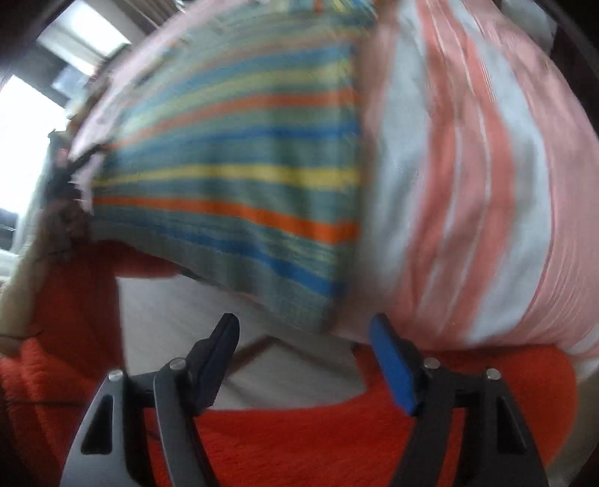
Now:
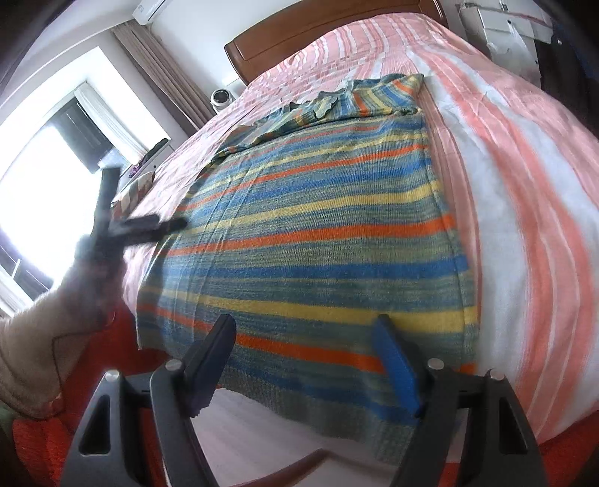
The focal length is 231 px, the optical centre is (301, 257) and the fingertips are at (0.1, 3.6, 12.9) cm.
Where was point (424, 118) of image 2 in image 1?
[373, 18]
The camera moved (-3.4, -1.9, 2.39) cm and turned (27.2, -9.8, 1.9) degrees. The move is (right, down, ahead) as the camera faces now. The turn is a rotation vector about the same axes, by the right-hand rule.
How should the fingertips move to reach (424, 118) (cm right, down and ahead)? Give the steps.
Match in image 1: (373, 18)
Lens distortion: too large to triangulate
Depth by eye ≈ 18.7 cm
Right of the camera ≈ 13.2 cm
Down from the camera ≈ -14.8 cm
From the fingertips = (right, down, depth) - fingertips = (13.2, -14.8, 18.7) - (0.1, 3.6, 12.9) = (13.1, -18.4, 5.8) cm
Would the fingertips close on that exact spot? no
